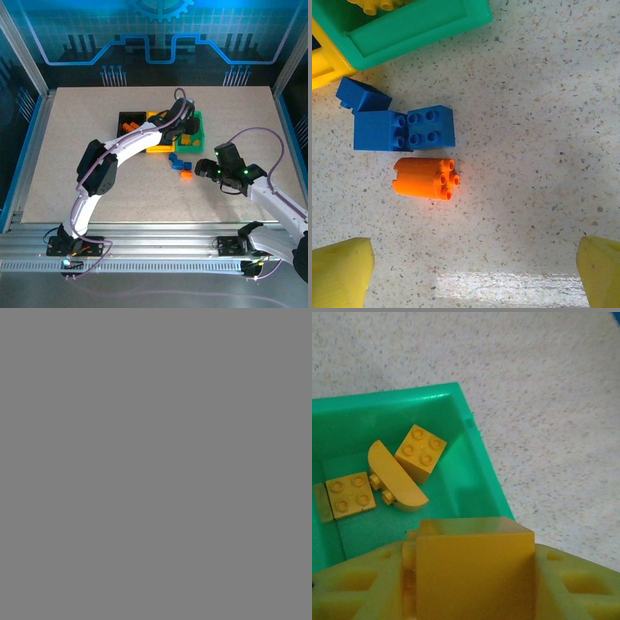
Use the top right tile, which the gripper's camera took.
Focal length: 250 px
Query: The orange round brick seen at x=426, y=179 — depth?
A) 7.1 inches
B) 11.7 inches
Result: A
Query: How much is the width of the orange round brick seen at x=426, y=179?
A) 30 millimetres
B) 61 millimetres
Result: A
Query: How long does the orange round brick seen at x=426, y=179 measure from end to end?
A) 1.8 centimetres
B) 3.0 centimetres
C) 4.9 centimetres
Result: C
